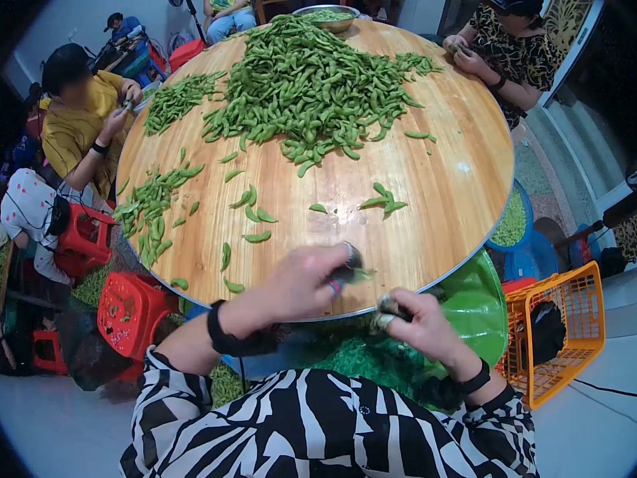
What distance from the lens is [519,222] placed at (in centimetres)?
73.3

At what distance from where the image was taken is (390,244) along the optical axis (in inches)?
15.41

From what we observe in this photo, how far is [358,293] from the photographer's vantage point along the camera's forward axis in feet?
1.202

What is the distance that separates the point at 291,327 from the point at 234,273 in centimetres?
17.7

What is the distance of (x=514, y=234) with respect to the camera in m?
0.730

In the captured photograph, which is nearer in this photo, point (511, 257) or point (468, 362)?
point (468, 362)

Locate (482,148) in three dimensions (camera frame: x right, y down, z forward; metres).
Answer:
(0.376, -0.216, 0.443)

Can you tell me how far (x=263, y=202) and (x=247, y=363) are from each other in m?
0.301

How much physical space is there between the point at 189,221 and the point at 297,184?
222 millimetres

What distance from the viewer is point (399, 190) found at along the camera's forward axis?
1.382 ft

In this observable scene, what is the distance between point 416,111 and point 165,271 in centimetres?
63.5

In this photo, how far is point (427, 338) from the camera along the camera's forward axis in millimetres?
248

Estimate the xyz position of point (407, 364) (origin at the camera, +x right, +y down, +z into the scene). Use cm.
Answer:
(16.3, 23.2, 38.9)

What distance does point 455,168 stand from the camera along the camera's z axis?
0.429 meters

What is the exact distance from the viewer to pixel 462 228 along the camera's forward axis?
0.392 meters

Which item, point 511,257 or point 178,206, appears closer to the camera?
point 178,206

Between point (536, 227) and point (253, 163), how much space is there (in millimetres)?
1713

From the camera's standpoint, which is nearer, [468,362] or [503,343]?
[468,362]

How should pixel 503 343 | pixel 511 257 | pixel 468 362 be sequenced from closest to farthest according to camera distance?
1. pixel 468 362
2. pixel 503 343
3. pixel 511 257

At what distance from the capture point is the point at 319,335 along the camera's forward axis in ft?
1.533

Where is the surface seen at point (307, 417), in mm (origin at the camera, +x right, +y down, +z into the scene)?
(-13, 171, 190)

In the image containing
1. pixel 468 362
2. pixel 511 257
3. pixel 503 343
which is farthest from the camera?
pixel 511 257

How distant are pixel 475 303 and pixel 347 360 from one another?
304mm
